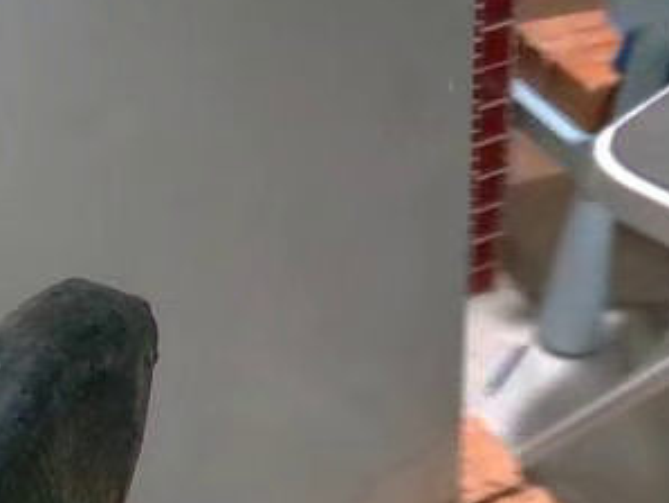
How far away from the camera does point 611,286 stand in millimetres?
1262

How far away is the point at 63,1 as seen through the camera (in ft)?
1.157

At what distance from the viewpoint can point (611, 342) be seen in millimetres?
1187

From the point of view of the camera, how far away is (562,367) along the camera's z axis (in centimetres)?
117.3

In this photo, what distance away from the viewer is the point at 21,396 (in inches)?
2.87

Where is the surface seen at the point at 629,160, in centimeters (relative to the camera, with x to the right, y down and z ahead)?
(26.7, -8.2, 80.0)

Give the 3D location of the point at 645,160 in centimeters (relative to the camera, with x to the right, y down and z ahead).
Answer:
(28.0, -8.2, 79.7)

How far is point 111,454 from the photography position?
0.287ft

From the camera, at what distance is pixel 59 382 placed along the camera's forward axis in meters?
0.077

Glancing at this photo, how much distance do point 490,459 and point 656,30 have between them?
482mm

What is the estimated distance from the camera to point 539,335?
1.213m

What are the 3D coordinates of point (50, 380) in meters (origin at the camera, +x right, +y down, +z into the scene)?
(-0.024, 0.011, 0.076)

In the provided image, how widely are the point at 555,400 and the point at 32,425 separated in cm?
111.1

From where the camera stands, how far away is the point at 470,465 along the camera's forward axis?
80.4 cm
